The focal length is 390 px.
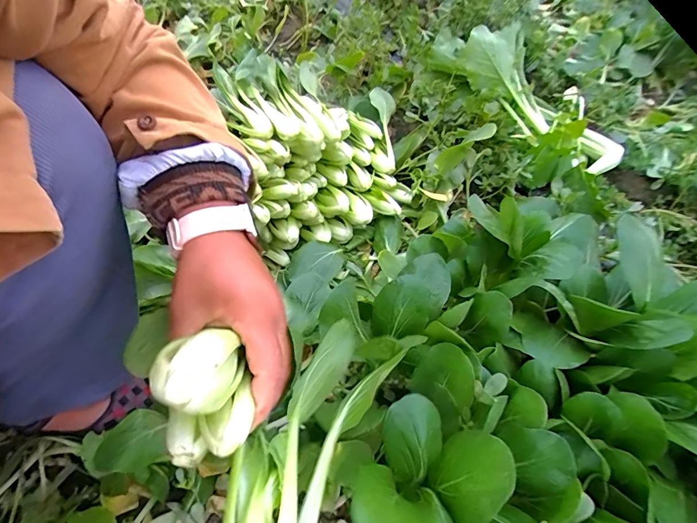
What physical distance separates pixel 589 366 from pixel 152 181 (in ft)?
1.479

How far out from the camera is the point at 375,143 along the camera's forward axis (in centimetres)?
72.2

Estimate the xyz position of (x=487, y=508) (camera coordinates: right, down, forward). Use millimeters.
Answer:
(107, 190, 302)

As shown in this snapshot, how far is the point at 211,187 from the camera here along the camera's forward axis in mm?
300

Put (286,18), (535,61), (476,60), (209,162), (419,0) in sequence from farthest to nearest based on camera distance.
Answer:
1. (419,0)
2. (286,18)
3. (535,61)
4. (476,60)
5. (209,162)

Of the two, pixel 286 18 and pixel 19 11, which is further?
pixel 286 18

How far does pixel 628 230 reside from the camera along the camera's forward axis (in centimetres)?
43.0

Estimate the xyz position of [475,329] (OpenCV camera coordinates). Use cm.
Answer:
(14.8, 7.9, 45.9)

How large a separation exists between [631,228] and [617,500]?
0.270m

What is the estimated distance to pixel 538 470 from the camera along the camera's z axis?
34.8 centimetres

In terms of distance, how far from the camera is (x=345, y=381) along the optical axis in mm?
449

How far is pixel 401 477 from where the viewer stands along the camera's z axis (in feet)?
1.256

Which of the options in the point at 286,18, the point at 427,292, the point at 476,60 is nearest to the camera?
the point at 427,292

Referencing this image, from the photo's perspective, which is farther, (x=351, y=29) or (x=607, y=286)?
(x=351, y=29)

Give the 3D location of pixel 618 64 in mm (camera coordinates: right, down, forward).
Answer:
(641, -469, 935)

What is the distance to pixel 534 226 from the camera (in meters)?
0.505

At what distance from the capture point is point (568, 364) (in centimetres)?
39.3

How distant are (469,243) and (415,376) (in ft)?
0.571

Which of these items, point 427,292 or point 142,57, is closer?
point 142,57

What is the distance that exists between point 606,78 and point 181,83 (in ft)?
3.258

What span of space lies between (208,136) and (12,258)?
147mm

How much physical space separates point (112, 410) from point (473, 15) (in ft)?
3.405

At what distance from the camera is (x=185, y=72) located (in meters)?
0.343
